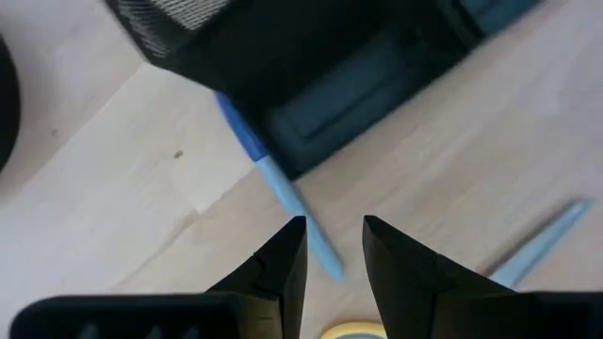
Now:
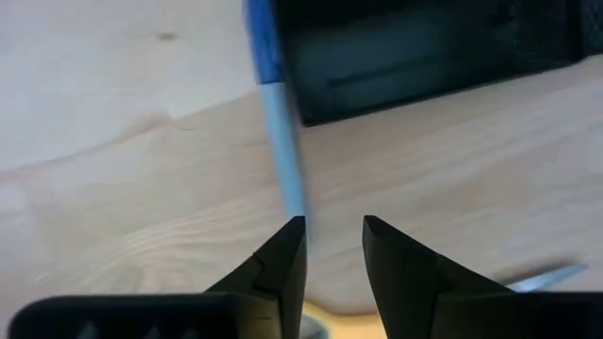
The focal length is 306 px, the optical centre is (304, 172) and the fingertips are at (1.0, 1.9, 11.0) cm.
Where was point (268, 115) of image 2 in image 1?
[269, 180]
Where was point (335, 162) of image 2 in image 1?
[334, 195]
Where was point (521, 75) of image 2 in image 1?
[450, 69]
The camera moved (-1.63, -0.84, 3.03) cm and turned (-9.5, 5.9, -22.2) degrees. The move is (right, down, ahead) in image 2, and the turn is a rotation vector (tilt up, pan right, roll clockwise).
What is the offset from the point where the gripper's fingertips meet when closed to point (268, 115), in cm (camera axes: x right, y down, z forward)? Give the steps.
Match in image 1: (269, 180)
Lens distortion: small
With the camera's turn undone = (269, 180) rotated by (9.5, -5.9, 22.2) degrees = (246, 109)
Disparity in x = 246 - 268 = -22 px
Pixels from centre = 246 - 304 = -58 px
Depth = (focal length * move right - pixels from centre * move ahead) / disparity = (306 * (-1.63) - (-58) * 3.03) / (-22) = (-498.78 - (-175.74)) / (-22) = -323.04 / (-22) = 14.7 cm
Right of the camera = (x - centre x) * depth / focal length = (268 - 304) * 14.7 / 306 = -1.7 cm
Down from the camera = (y - centre y) * depth / focal length = (115 - 172) * 14.7 / 306 = -2.7 cm
Offset = (right, down, depth) - fingertips = (-1.7, -2.7, 14.7) - (1.0, 1.9, 11.0) = (-2.7, -4.6, 3.7) cm
Between the fingers? no
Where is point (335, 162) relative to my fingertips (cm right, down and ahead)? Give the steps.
Match in image 1: (334, 195)
Lens distortion: small
With the camera's turn undone = (334, 195) rotated by (9.5, -5.9, 22.2) degrees = (302, 149)
Disparity in x = 302 - 335 = -33 px
Pixels from centre = 302 - 304 = -2 px
Depth = (focal length * move right - pixels from centre * move ahead) / disparity = (306 * (-1.63) - (-2) * 3.03) / (-33) = (-498.78 - (-6.06)) / (-33) = -492.72 / (-33) = 14.9 cm
Right of the camera = (x - centre x) * depth / focal length = (335 - 304) * 14.9 / 306 = 1.5 cm
Down from the camera = (y - centre y) * depth / focal length = (162 - 172) * 14.9 / 306 = -0.5 cm
Offset = (right, down, depth) - fingertips = (1.5, -0.5, 14.9) - (1.0, 1.9, 11.0) = (0.5, -2.4, 3.9) cm
Between the fingers? no
